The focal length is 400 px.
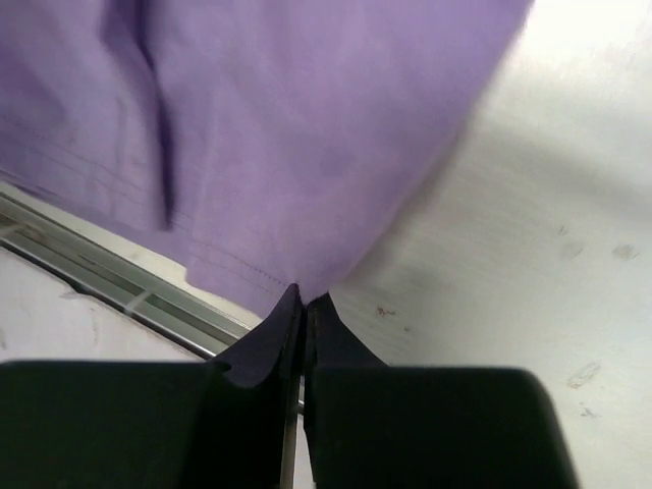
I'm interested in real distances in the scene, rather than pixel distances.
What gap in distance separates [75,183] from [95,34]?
0.07 meters

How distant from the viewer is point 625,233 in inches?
4.96

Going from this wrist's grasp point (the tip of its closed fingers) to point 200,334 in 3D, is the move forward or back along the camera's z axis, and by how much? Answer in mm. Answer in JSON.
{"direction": "forward", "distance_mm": 58}

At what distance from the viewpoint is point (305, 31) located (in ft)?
0.43

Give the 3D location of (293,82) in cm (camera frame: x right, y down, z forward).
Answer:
(-1.1, -5.9, 13.8)

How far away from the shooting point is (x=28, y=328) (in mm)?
252

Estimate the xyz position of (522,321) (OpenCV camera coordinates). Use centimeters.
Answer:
(7.3, 2.6, 14.8)

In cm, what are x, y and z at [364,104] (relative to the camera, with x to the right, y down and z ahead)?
(1.3, -4.9, 13.5)

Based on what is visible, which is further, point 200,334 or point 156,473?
point 200,334

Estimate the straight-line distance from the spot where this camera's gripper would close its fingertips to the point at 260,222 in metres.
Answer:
0.04

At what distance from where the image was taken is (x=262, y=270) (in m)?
0.17

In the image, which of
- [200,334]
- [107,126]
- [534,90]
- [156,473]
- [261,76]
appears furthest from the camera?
[200,334]

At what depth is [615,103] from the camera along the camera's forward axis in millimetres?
115

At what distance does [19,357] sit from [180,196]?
0.20 meters

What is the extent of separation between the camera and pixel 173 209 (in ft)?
0.58

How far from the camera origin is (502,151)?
0.423ft

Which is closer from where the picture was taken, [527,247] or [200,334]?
[527,247]

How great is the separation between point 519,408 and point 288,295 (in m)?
0.10

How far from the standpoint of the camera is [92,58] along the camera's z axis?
15.2cm

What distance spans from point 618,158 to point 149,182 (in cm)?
16.9

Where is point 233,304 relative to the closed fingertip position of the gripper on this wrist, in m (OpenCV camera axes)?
(-0.038, 0.009, 0.041)

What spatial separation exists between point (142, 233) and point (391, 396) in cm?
18.4

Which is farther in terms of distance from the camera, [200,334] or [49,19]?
[200,334]

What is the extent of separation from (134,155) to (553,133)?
154mm

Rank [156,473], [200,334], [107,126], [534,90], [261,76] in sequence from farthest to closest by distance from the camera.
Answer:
[200,334] → [107,126] → [261,76] → [534,90] → [156,473]

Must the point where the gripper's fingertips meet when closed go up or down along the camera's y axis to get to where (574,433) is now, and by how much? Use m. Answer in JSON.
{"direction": "down", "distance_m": 0.057}

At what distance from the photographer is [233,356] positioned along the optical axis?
0.268 feet
